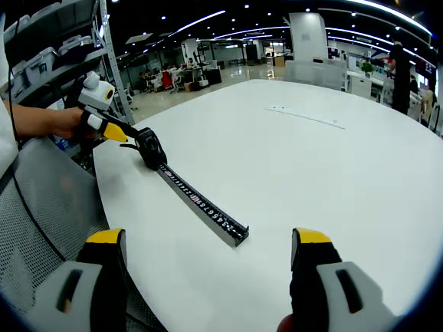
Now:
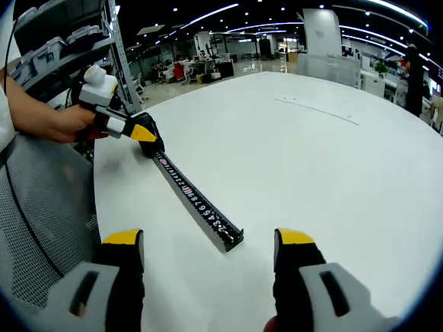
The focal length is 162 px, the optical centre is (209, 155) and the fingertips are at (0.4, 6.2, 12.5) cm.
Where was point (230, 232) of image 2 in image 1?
[237, 230]
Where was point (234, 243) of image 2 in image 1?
[242, 239]
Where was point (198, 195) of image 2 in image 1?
[206, 201]
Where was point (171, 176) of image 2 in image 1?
[178, 186]
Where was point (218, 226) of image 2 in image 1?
[227, 226]
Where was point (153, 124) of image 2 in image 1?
[156, 139]
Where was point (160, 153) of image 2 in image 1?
[164, 166]
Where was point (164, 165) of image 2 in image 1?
[169, 176]
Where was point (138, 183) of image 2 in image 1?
[144, 193]
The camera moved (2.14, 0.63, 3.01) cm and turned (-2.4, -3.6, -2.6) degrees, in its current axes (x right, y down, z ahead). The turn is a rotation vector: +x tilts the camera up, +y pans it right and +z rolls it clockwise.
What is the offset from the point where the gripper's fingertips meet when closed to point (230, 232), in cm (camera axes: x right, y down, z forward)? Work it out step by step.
Same point in image 1: (237, 230)
Lens distortion: too large to triangulate
Depth: about 15.8 cm
Right of the camera: about 2.2 cm
Down from the camera: about 8.3 cm
From the fingertips = (right, down, depth) - fingertips = (2.2, 8.3, 15.8) - (0.4, 6.2, 12.5) = (1.8, 2.1, 3.3) cm
Would closing now pinch that exact spot? no
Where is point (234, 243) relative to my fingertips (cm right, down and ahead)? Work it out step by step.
Same point in image 1: (242, 239)
Lens distortion: too large to triangulate
Depth: about 15.1 cm
Right of the camera: about 2.7 cm
Down from the camera: about 9.2 cm
From the fingertips = (right, down, depth) - fingertips = (2.7, 9.2, 15.1) - (0.4, 6.2, 12.5) = (2.3, 3.0, 2.6) cm
Would closing now pinch that exact spot? no
